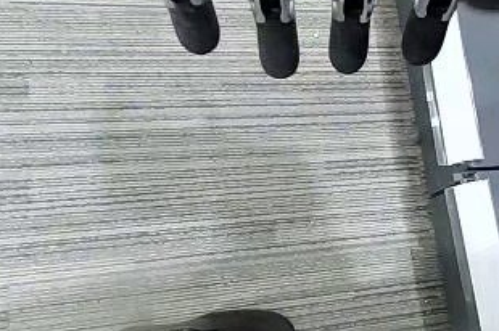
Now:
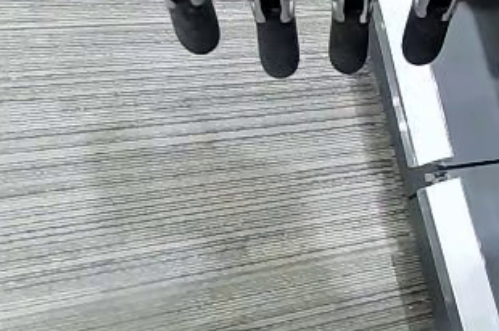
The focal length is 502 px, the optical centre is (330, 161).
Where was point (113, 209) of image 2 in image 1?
[150, 184]
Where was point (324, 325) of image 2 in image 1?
[342, 311]
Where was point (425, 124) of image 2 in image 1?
[456, 123]
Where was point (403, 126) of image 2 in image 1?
[435, 121]
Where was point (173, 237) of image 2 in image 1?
[205, 215]
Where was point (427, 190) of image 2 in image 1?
[454, 189]
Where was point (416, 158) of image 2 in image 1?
[445, 156]
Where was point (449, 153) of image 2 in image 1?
[480, 154]
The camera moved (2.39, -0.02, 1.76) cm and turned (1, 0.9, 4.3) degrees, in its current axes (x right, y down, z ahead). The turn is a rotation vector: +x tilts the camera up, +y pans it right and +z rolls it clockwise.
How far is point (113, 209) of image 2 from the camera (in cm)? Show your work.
Match in image 1: (150, 184)
Lens distortion: small
Corrected for the turn = (150, 184) rotated by (-1, -0.9, -4.3) degrees = (143, 207)
Disparity in x = 143 - 113 = 30 px
Pixels from centre = 143 - 330 = -187 px
Depth = (focal length × move right - pixels from centre × move ahead) / disparity = (502 × 2.39 - (-187) × 1.76) / 30 = (1199.78 - (-329.12)) / 30 = 1528.9 / 30 = 51.0 cm
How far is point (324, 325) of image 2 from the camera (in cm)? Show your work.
Match in image 1: (342, 311)
Lens distortion: small
Corrected for the turn = (342, 311) rotated by (-1, -0.9, -4.3) degrees = (346, 319)
Disparity in x = 346 - 324 = 22 px
Pixels from centre = 346 - 330 = 16 px
Depth = (focal length × move right - pixels from centre × move ahead) / disparity = (502 × 2.39 - 16 × 1.76) / 22 = (1199.78 - 28.16) / 22 = 1171.62 / 22 = 53.3 cm
